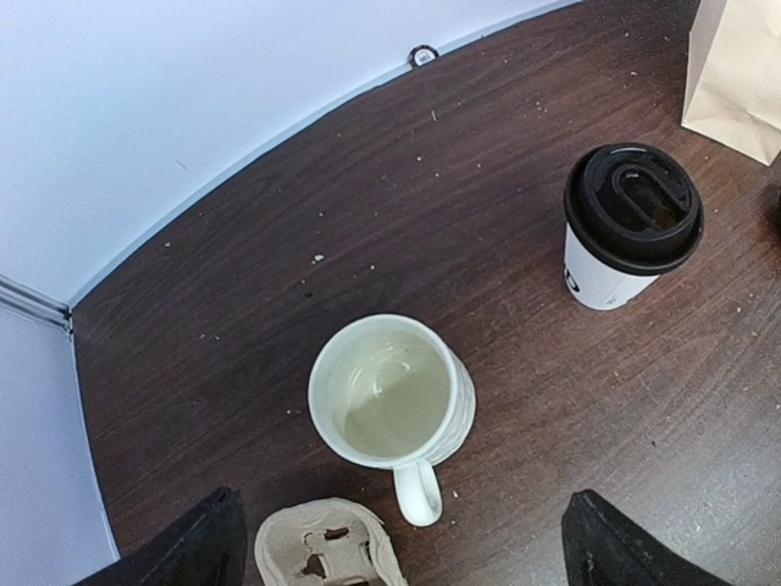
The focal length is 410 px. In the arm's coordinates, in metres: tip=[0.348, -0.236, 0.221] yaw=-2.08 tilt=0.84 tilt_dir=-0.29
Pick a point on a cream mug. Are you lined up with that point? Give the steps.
Cream mug: pixel (391, 398)
Spot straight below the gripper: (470, 482)
Error right in the picture ≈ -0.058 m
Error up in the picture ≈ 0.065 m
Picture right, in the arm's axes = (cos(yaw), sin(yaw)) = (cos(-2.08), sin(-2.08)) = (-0.487, -0.873)
Picture up, in the arm's axes = (-sin(yaw), cos(yaw)) = (0.873, -0.487)
Move = error right · picture right + error up · picture up = -0.058 · (-0.487, -0.873) + 0.065 · (0.873, -0.487) = (0.085, 0.019) m
New position = tip + move = (0.348, -0.236) + (0.085, 0.019) = (0.433, -0.217) m
Length of the move = √(0.085² + 0.019²) = 0.087 m
Lined up (within 0.02 m)? 0.087 ≥ 0.02, so no
